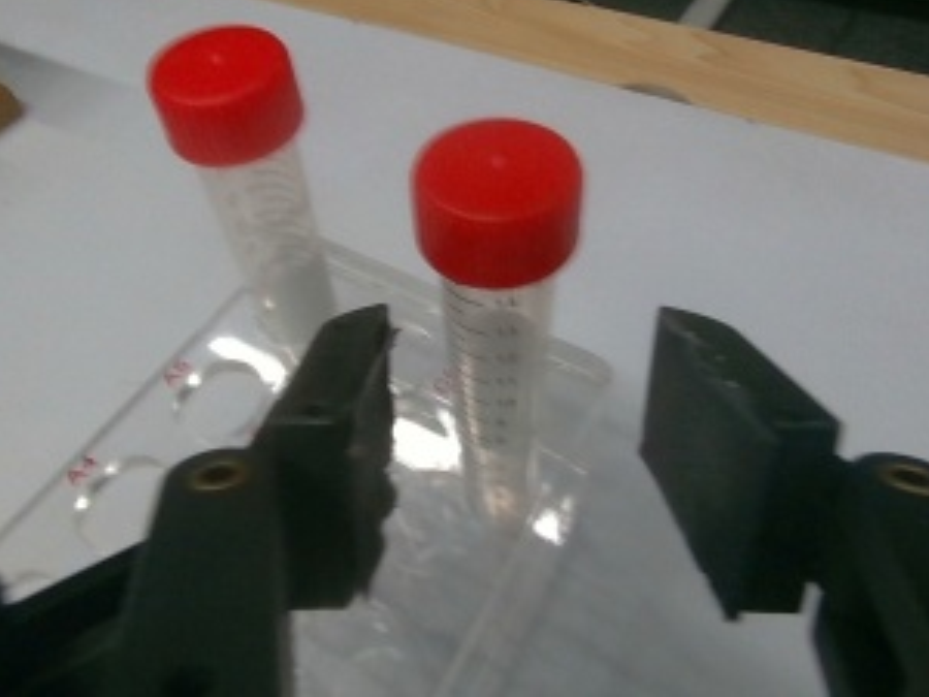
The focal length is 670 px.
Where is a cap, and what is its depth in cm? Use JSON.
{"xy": [497, 171], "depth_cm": 7.8}
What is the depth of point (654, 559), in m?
0.175
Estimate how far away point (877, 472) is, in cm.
6.9
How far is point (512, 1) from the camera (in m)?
0.386
